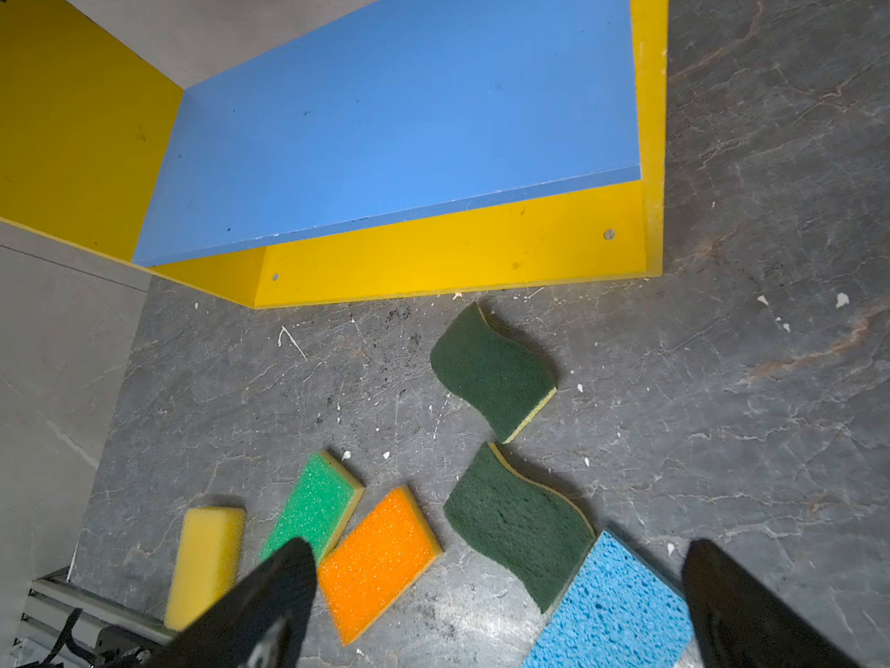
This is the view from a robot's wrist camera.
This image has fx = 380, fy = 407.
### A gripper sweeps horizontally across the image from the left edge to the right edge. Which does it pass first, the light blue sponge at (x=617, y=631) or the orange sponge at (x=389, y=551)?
the orange sponge

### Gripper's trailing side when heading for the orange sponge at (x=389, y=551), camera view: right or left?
right

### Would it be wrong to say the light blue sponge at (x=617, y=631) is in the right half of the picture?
no

